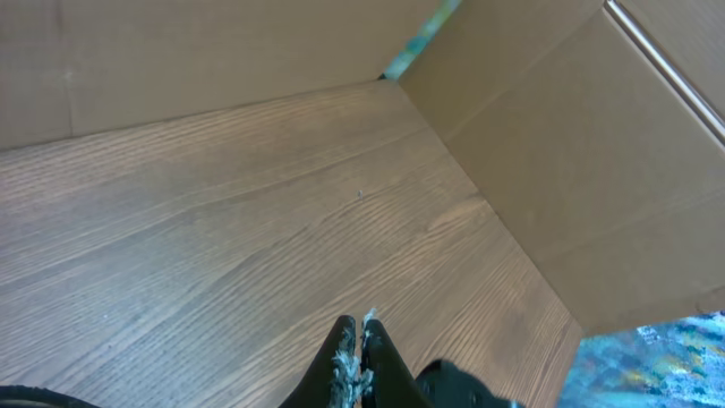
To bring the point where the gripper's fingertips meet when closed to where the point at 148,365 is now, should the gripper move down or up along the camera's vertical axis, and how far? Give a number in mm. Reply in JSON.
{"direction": "down", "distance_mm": 150}

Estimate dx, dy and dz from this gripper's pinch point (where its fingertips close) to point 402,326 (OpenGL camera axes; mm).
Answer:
(67, -173, -528)

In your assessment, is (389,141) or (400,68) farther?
(400,68)

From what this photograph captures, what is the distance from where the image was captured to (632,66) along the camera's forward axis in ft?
2.172

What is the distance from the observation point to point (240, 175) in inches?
23.72

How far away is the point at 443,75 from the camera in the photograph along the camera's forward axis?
0.910 meters

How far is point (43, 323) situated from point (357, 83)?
2.419 ft

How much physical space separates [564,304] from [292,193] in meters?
0.729

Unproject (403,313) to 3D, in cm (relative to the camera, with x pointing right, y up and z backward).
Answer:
(7.0, -18.9, -63.9)

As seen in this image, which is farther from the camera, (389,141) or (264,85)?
(389,141)

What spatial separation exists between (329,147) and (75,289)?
1.531ft

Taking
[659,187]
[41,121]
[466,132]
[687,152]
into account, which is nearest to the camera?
[41,121]

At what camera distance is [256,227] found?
57.1 cm

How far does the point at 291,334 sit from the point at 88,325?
23.9 cm

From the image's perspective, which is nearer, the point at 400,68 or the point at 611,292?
the point at 611,292

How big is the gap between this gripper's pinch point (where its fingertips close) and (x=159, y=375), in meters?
0.428

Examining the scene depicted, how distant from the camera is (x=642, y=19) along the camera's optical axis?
2.073 feet

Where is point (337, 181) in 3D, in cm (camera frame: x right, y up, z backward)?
(-5.1, 4.4, -70.7)

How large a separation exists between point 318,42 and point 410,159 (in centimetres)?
33.5

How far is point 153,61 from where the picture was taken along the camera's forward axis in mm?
472

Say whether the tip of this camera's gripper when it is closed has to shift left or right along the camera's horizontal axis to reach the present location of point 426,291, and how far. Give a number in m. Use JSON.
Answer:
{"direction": "right", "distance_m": 0.118}

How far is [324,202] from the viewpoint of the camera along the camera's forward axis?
26.24 inches

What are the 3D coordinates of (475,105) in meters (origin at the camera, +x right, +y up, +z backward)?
(0.268, 0.238, -0.885)

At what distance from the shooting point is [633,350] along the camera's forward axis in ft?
2.829

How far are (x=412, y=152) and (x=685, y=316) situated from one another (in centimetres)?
66.8

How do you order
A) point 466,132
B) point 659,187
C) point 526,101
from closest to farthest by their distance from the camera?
point 659,187 → point 526,101 → point 466,132

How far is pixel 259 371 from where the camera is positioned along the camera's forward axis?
1.556ft
